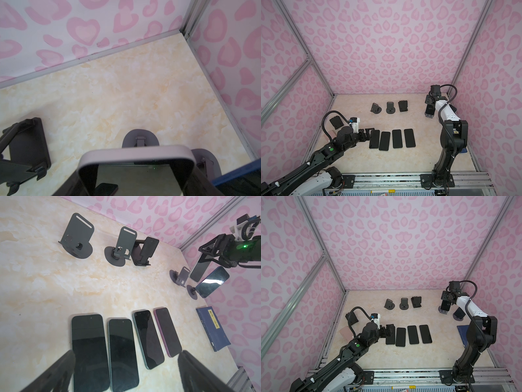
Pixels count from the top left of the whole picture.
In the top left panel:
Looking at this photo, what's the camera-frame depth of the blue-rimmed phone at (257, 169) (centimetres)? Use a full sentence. The distance from the camera to the blue-rimmed phone at (257, 169) is 9.9 cm.
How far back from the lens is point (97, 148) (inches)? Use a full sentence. Seen from the camera, point (97, 148) lies at a depth of 9.7 in.
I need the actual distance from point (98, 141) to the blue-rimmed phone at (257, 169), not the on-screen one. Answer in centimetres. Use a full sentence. The straight-line distance between point (98, 141) and the blue-rimmed phone at (257, 169) is 24.7 cm.
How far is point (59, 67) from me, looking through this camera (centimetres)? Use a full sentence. In this image, the depth of point (59, 67) is roughly 32.2 cm.
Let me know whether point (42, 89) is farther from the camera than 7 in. yes
